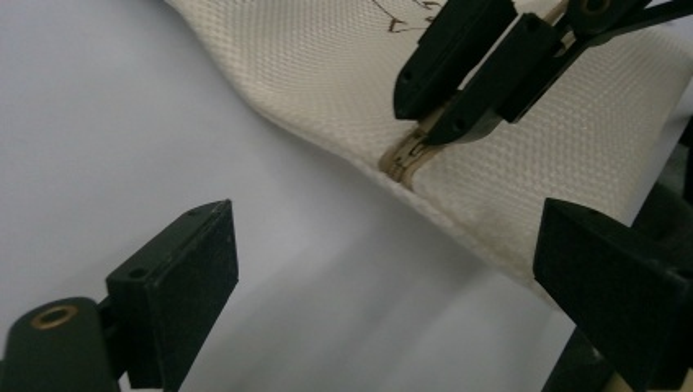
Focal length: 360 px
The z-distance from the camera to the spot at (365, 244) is 145 mm.
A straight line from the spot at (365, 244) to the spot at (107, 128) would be 122 mm long.
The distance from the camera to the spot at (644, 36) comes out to 206 mm.
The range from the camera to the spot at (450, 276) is 143 mm.
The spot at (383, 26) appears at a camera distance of 222 mm.
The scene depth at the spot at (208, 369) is 111 mm.
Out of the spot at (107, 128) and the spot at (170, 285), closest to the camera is the spot at (170, 285).
